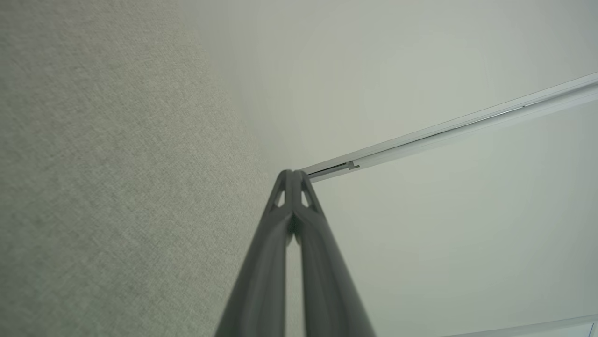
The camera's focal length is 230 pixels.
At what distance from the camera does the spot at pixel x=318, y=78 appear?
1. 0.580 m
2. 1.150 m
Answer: 1
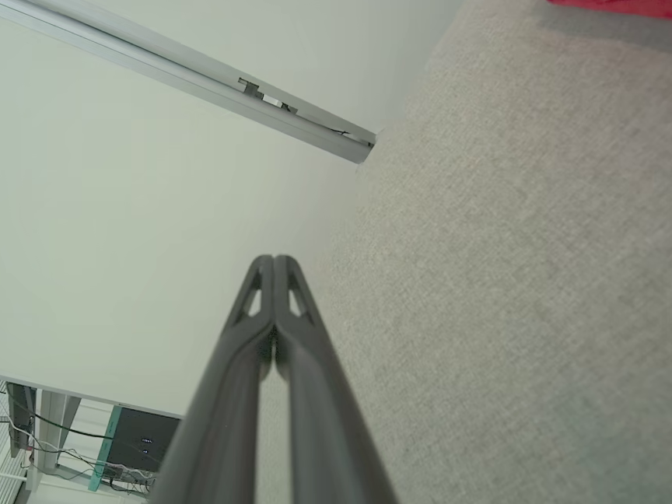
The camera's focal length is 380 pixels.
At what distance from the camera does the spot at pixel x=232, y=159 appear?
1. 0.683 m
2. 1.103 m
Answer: 1
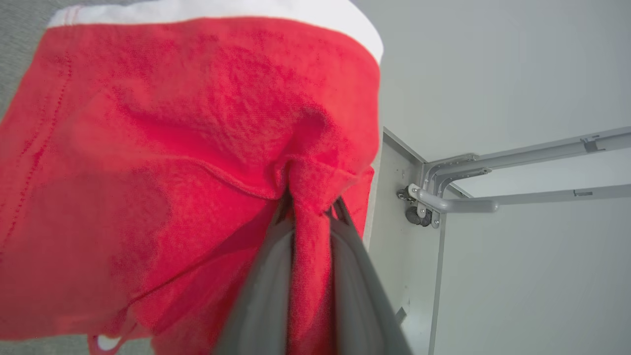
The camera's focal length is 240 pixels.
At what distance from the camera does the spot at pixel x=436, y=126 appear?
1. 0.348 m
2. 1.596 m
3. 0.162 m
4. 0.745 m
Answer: 4
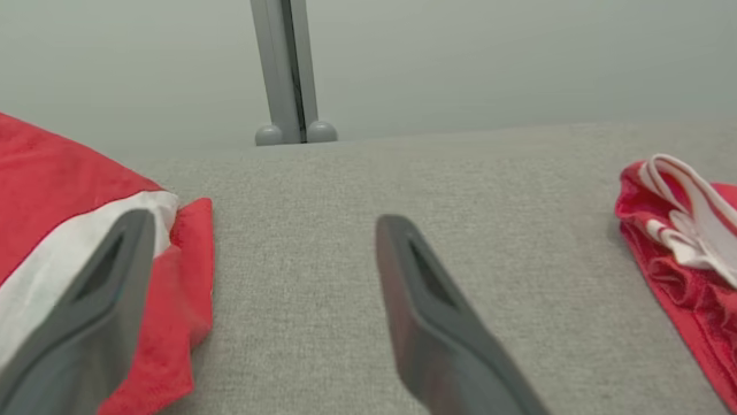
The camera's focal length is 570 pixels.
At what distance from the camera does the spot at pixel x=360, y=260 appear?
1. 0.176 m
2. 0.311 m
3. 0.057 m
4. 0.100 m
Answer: 2
